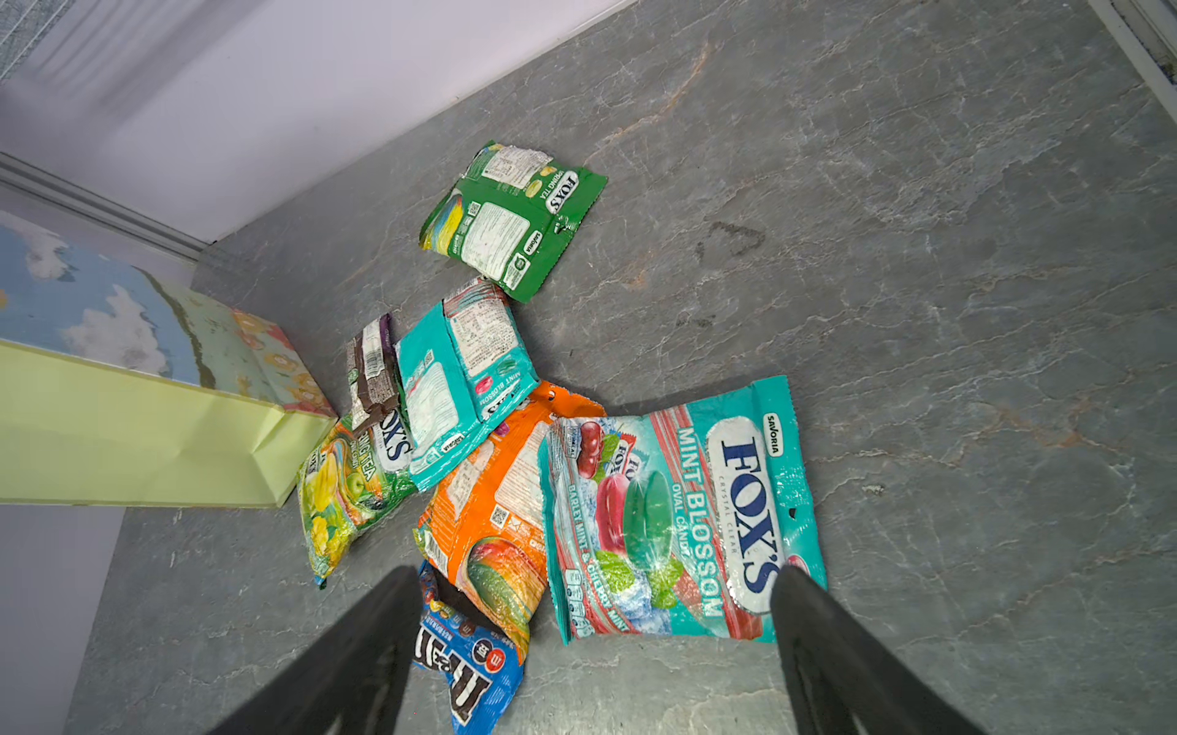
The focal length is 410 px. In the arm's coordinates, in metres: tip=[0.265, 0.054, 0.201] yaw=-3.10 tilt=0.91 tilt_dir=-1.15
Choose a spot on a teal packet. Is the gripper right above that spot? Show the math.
Teal packet: pixel (676, 491)
Going straight down, the gripper lands at: (711, 547)
Error right in the image ≈ -0.017 m
Error up in the image ≈ 0.028 m
Image right, in the arm's axes = (cos(yaw), sin(yaw)) = (cos(-3.10), sin(-3.10)) = (-0.999, -0.042)
Image up, in the arm's axes = (-sin(yaw), cos(yaw)) = (0.042, -0.999)
Move = error right · image right + error up · image up = -0.017 · (-0.999, -0.042) + 0.028 · (0.042, -0.999) = (0.018, -0.027) m
Target = tip + move = (0.265, 0.054) + (0.018, -0.027) = (0.283, 0.027) m
Length of the move = √(0.018² + (-0.027)²) = 0.032 m
Lined up (within 0.02 m)? 0.032 ≥ 0.02, so no
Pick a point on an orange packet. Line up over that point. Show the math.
Orange packet: pixel (480, 527)
Going straight down, the gripper lands at: (711, 547)
Error right in the image ≈ -0.159 m
Error up in the image ≈ 0.010 m
Image right, in the arm's axes = (cos(yaw), sin(yaw)) = (cos(-3.10), sin(-3.10)) = (-0.999, -0.042)
Image up, in the arm's axes = (-sin(yaw), cos(yaw)) = (0.042, -0.999)
Move = error right · image right + error up · image up = -0.159 · (-0.999, -0.042) + 0.010 · (0.042, -0.999) = (0.159, -0.003) m
Target = tip + move = (0.265, 0.054) + (0.159, -0.003) = (0.424, 0.051) m
Length of the move = √(0.159² + (-0.003)²) = 0.159 m
Already lined up (within 0.02 m)? 0.159 ≥ 0.02, so no
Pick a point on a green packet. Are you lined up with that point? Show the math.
Green packet: pixel (504, 223)
Going straight down, the gripper lands at: (711, 547)
Error right in the image ≈ -0.156 m
Error up in the image ≈ 0.248 m
Image right, in the arm's axes = (cos(yaw), sin(yaw)) = (cos(-3.10), sin(-3.10)) = (-0.999, -0.042)
Image up, in the arm's axes = (-sin(yaw), cos(yaw)) = (0.042, -0.999)
Move = error right · image right + error up · image up = -0.156 · (-0.999, -0.042) + 0.248 · (0.042, -0.999) = (0.166, -0.241) m
Target = tip + move = (0.265, 0.054) + (0.166, -0.241) = (0.431, -0.187) m
Length of the move = √(0.166² + (-0.241)²) = 0.293 m
Lined up (within 0.02 m)? 0.293 ≥ 0.02, so no
